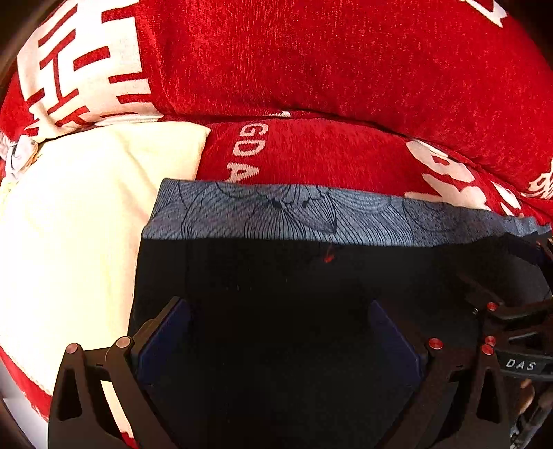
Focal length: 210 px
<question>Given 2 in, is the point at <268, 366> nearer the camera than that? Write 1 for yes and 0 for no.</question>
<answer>0</answer>
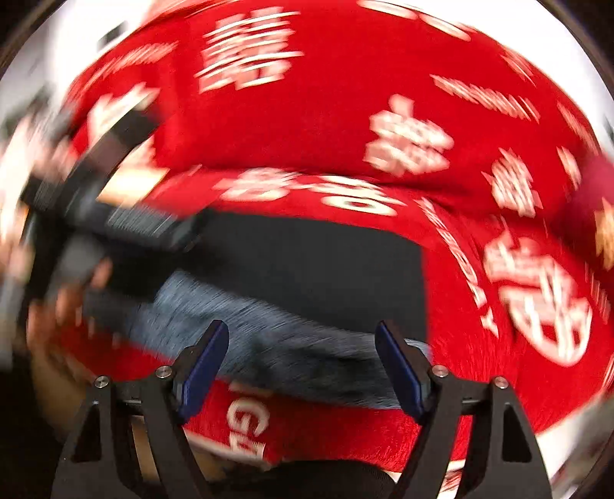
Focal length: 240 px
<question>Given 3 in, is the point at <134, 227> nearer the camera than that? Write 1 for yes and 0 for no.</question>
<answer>0</answer>
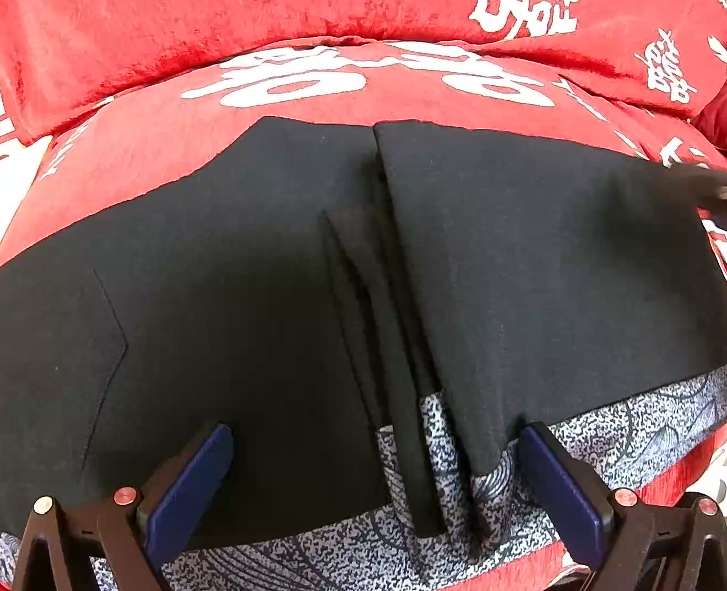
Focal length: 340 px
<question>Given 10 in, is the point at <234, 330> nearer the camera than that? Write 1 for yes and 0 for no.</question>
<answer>1</answer>
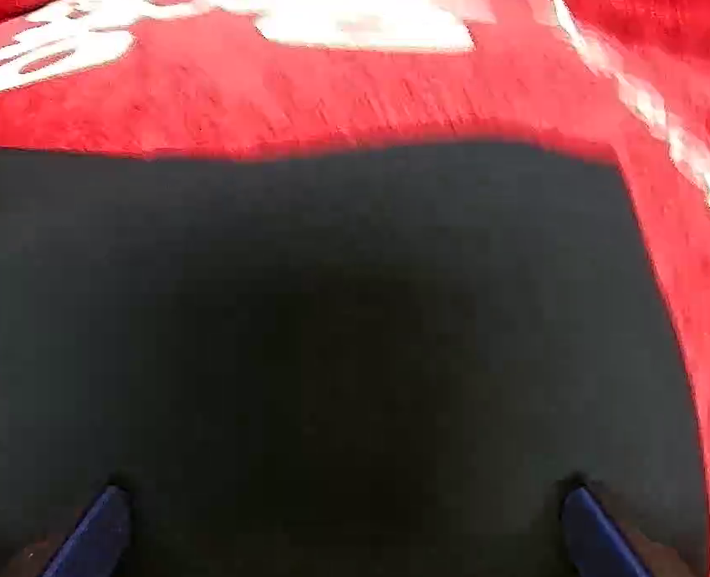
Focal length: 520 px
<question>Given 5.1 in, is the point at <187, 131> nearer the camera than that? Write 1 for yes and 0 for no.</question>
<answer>0</answer>
